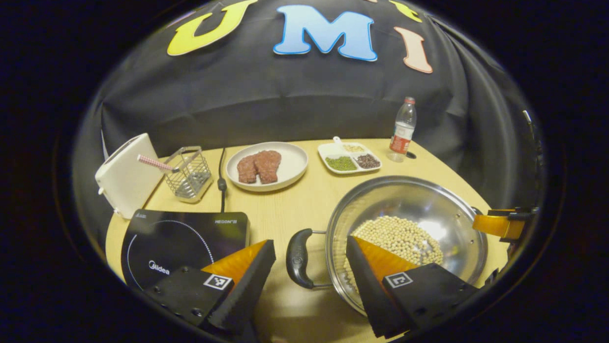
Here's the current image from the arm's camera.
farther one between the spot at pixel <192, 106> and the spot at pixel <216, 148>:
the spot at pixel <216, 148>
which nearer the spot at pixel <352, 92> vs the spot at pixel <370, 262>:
the spot at pixel <370, 262>
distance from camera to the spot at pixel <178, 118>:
0.379 m
